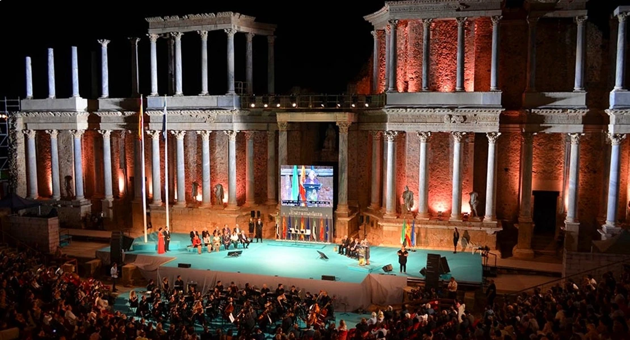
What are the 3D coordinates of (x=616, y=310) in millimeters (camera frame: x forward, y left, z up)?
(16109, -8598, -4027)

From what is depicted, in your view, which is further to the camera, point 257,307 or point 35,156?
point 35,156

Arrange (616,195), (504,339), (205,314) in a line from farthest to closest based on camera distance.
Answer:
1. (616,195)
2. (205,314)
3. (504,339)

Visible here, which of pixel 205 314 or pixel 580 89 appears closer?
pixel 205 314

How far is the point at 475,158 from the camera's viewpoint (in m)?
34.5

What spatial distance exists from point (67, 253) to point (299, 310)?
17.4m

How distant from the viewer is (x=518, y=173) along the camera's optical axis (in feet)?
111

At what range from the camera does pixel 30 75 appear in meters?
41.3

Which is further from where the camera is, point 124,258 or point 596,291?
point 124,258

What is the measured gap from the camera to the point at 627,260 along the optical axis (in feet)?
82.4

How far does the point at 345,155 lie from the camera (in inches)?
1363

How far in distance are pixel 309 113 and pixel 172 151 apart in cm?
1131

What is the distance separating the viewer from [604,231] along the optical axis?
3014cm

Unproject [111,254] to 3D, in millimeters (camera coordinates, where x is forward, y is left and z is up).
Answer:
(30734, 11085, -4623)

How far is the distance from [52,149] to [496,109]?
100ft

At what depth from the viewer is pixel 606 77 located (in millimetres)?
33000

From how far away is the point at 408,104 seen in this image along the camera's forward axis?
32.6m

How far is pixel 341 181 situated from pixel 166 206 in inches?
420

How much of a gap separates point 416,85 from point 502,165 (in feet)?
23.5

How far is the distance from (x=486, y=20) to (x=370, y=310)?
18.3 metres

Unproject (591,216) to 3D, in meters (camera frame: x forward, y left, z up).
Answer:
(33.25, -16.31, -2.73)

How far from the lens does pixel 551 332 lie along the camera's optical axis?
15.7m

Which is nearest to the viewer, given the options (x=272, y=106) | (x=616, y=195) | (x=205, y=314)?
(x=205, y=314)
